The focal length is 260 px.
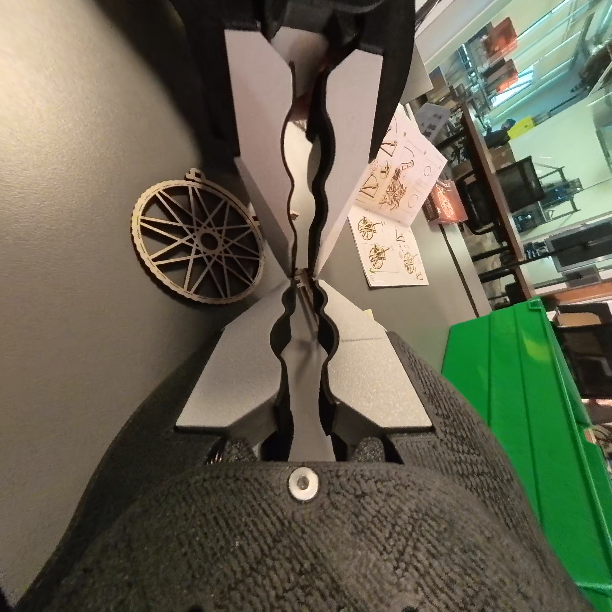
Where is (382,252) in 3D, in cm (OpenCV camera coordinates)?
(8.2, -5.8, 27.6)

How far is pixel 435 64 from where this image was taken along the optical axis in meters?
4.083

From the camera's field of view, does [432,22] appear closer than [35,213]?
No

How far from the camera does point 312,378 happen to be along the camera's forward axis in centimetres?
15.9

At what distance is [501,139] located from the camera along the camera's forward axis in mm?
4570

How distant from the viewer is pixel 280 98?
0.106 m

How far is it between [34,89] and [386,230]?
28.2 cm

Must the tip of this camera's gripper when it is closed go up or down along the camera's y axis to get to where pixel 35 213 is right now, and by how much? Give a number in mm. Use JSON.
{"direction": "up", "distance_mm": 19}

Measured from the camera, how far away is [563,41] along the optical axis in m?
4.453

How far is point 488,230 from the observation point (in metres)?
2.614

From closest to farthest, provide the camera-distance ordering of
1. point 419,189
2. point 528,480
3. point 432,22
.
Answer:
1. point 528,480
2. point 419,189
3. point 432,22

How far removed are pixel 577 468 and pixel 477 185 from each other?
10.260 feet

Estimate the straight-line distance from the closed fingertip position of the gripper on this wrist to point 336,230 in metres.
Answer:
0.035

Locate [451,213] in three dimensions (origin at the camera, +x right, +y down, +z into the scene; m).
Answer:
(0.283, -0.181, 0.501)

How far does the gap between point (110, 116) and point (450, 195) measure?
0.597 m

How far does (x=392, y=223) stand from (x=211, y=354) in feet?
0.980

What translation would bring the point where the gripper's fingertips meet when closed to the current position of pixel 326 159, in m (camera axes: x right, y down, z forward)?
(0.010, -0.057, -0.030)

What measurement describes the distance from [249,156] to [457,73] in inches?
256.34

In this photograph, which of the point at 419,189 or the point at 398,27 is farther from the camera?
the point at 419,189

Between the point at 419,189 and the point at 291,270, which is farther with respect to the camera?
the point at 419,189

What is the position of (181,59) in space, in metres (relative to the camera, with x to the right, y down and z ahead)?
(-0.075, -0.149, 0.155)

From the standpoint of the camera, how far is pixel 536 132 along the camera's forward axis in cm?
474.8

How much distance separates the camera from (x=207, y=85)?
0.325 feet

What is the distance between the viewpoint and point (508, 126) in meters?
4.895

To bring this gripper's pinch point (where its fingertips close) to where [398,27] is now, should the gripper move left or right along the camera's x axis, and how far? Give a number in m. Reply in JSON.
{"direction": "right", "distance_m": 0.039}

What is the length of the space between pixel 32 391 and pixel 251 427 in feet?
0.229

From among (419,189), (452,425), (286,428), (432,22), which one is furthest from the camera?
(432,22)
